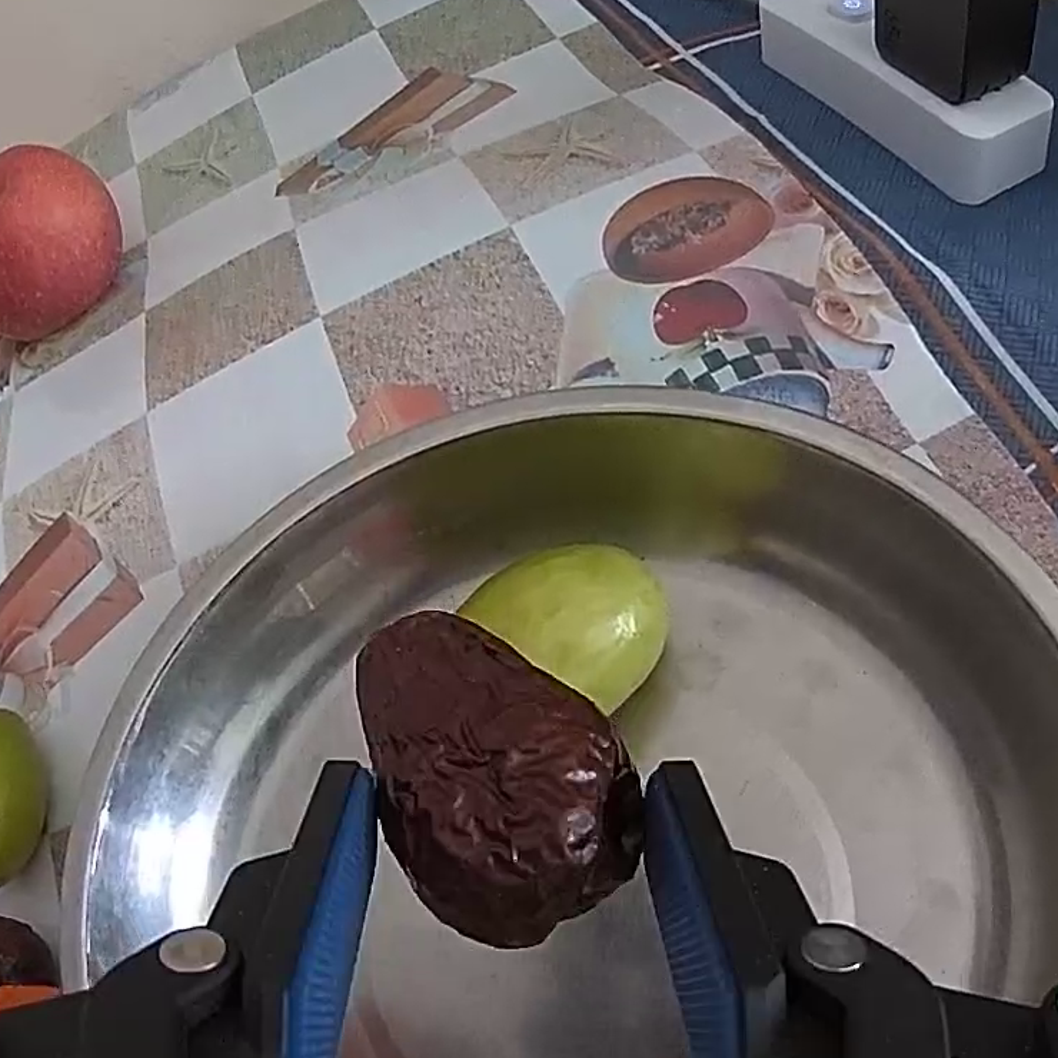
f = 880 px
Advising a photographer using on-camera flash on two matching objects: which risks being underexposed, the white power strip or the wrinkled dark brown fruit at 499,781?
the white power strip
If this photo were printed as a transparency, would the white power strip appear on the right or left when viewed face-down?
left
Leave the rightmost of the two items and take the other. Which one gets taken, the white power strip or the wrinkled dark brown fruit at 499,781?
the wrinkled dark brown fruit
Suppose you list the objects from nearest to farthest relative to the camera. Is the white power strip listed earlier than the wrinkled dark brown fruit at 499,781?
no
